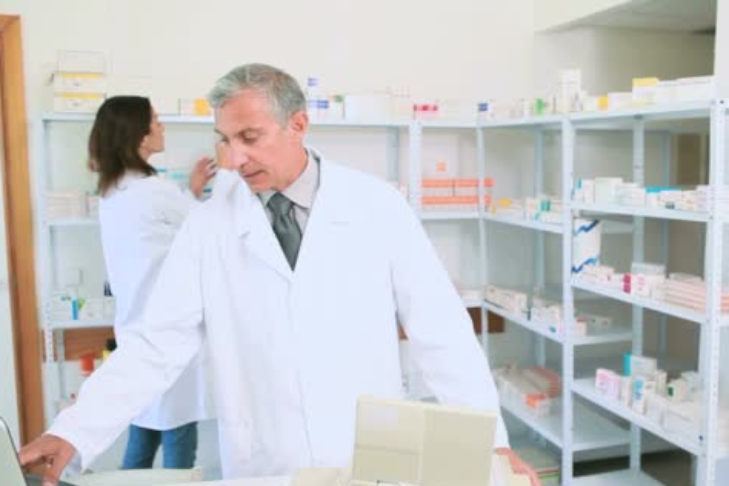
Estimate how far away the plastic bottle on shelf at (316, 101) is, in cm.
327.9
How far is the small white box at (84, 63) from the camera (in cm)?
304.9
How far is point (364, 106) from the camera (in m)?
3.357
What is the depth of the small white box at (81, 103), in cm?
302.9
